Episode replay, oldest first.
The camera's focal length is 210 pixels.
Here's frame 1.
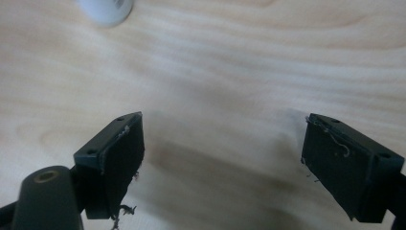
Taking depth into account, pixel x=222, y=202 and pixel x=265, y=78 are 7.1 cm apart.
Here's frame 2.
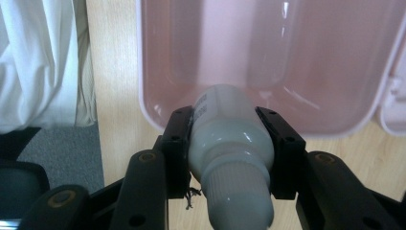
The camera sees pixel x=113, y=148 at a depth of 28.2 cm.
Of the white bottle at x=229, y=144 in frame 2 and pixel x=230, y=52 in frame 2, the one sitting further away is pixel x=230, y=52 in frame 2.
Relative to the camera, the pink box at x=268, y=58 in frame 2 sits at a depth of 24.6 cm.
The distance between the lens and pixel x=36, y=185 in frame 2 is 28.1 cm.
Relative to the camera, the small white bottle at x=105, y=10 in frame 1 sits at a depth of 12.5 cm.
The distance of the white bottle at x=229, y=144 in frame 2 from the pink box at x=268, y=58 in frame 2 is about 20.3 cm.
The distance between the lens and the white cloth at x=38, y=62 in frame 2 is 24.5 cm.
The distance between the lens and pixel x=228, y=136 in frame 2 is 7.4 cm.
